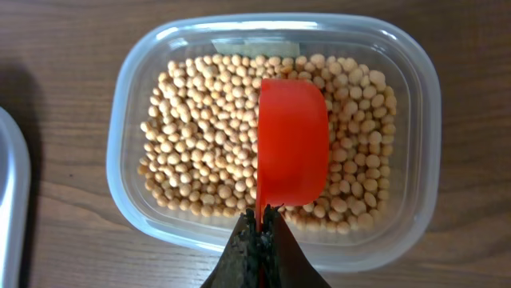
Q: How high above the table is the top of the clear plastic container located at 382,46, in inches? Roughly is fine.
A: ~3 in.
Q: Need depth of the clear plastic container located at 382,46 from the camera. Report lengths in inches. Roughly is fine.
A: ~5 in.
